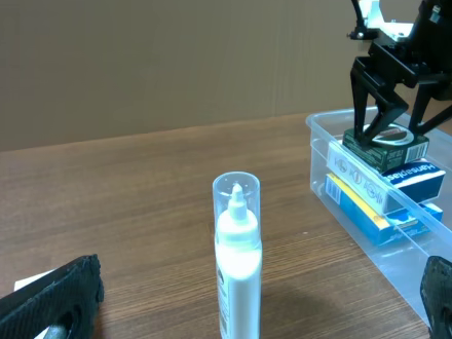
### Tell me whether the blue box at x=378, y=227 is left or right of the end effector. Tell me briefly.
It's right for the blue box at x=378, y=227.

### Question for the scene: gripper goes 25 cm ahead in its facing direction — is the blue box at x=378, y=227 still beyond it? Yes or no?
no

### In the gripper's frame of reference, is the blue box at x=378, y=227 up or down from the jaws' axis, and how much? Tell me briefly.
Go 12.6 cm down.

